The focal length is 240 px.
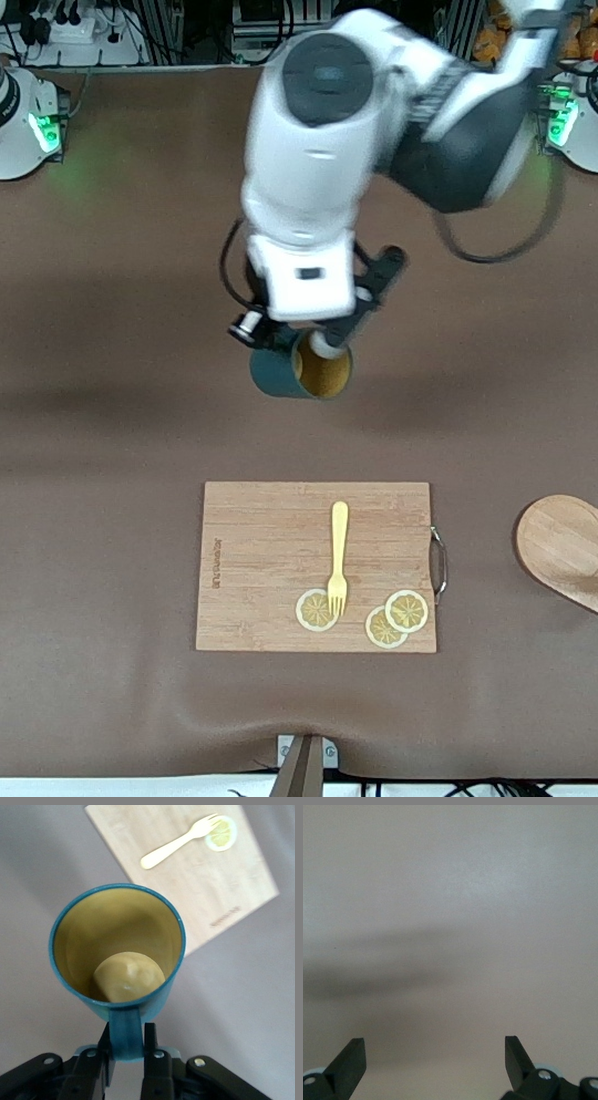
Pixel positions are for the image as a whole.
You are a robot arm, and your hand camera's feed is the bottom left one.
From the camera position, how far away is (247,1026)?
590 mm

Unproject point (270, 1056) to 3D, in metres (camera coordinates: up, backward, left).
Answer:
(-0.277, -0.628, -0.326)

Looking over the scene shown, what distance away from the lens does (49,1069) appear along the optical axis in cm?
10.5

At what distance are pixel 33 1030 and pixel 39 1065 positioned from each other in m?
0.47

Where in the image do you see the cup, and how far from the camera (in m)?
(116,943), 0.205 m

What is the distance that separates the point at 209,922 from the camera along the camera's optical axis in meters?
0.49

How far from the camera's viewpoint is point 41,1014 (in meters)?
0.51

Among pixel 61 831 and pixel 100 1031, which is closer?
pixel 61 831

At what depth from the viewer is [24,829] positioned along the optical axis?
40.7cm

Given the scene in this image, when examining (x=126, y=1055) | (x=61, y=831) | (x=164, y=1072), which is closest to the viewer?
(x=164, y=1072)

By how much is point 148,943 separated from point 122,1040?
3.51 inches

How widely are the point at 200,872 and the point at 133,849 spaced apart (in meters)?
0.13

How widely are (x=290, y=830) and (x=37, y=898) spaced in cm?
50.7

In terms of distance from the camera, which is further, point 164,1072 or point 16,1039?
point 16,1039

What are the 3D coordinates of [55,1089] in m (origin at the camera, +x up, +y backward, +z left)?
(-0.062, -0.105, 0.041)

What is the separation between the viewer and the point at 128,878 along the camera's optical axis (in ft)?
1.47

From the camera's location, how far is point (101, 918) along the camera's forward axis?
0.17 m

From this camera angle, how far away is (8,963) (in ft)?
1.53
